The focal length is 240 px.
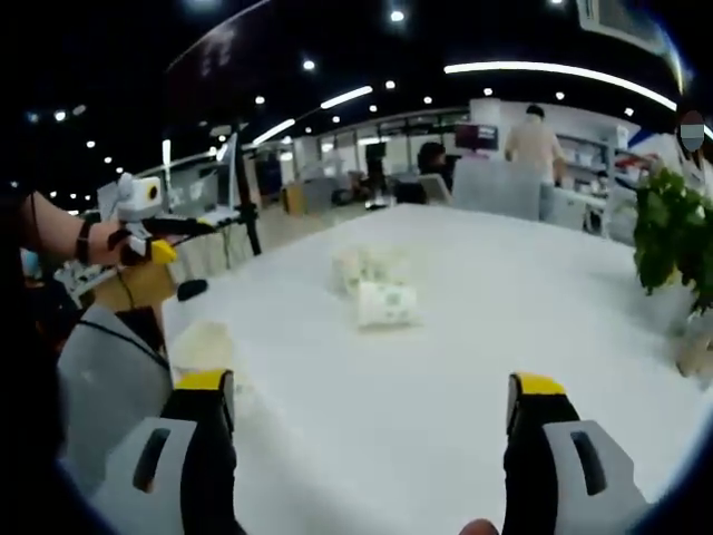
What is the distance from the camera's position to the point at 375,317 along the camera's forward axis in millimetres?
323

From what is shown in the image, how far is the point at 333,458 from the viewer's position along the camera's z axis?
0.166m

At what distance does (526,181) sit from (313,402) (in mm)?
1135

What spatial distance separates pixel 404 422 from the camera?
0.199 meters

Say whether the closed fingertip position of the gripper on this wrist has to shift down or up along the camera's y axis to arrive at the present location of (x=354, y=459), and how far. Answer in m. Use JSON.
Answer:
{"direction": "down", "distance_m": 0.116}

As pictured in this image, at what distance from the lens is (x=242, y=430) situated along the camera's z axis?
187 mm

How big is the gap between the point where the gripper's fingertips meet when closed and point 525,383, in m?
0.076

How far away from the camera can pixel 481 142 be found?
2.455 m

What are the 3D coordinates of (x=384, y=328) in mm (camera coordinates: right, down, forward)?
(24, 83, 342)

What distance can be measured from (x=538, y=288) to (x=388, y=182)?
5.117 metres

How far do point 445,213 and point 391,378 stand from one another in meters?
0.909

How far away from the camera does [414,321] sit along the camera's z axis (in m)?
0.348

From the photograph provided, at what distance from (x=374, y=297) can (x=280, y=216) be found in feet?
18.174

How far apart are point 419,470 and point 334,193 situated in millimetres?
5644

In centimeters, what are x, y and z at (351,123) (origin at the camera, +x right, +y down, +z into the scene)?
(-44.3, -381.3, 521.2)

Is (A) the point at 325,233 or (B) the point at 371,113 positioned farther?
(B) the point at 371,113

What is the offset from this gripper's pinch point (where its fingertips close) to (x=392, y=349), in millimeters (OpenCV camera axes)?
(20, 47, 172)

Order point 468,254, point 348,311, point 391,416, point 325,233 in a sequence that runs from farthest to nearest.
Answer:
point 325,233 → point 468,254 → point 348,311 → point 391,416

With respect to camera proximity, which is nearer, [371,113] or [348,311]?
[348,311]

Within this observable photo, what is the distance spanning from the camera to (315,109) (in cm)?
439.3

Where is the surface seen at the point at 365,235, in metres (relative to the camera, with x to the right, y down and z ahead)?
(-0.009, -0.118, 0.770)

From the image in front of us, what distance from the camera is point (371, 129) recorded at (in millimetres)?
5185

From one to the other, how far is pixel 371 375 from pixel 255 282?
395 millimetres

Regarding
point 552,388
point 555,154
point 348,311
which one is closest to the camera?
point 552,388

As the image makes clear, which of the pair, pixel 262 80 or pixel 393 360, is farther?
pixel 262 80

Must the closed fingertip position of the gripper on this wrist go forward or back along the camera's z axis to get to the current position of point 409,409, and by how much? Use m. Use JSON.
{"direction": "forward", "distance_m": 0.085}

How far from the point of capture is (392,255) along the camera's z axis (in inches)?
15.19
